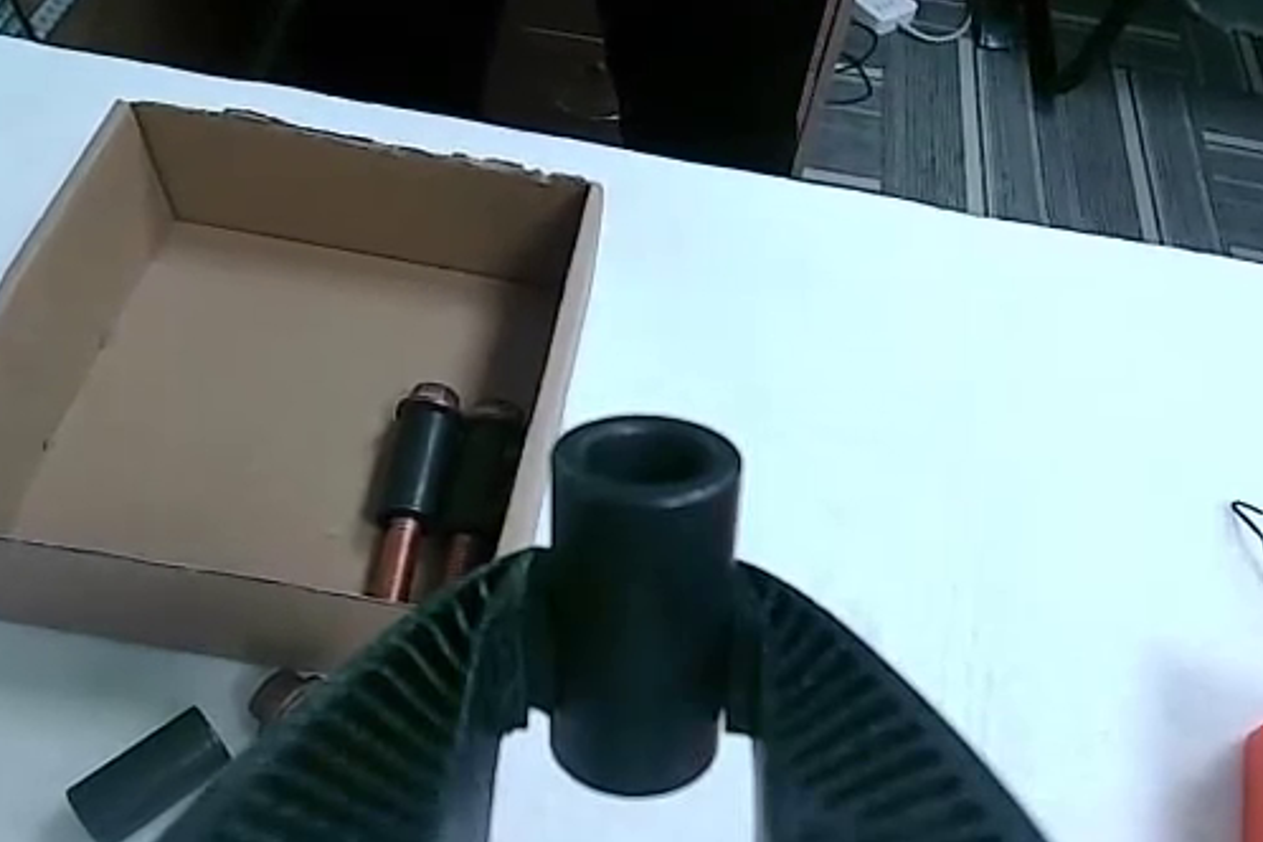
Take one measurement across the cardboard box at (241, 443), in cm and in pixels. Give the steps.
True size ≈ 15.8 cm
Endpoints: (201, 651), (303, 131)
Size in the image = √((303 − 201)² + (651 − 131)²) = 530 px
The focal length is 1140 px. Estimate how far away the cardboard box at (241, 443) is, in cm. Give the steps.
Distance = focal length × true size ÷ size in the image = 1140 × 15.8 ÷ 530 = 34.0 cm
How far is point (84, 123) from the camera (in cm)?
40.6
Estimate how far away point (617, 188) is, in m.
0.417
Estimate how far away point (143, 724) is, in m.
0.289
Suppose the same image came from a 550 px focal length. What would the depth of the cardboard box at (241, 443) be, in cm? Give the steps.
Distance = focal length × true size ÷ size in the image = 550 × 15.8 ÷ 530 = 16.4 cm
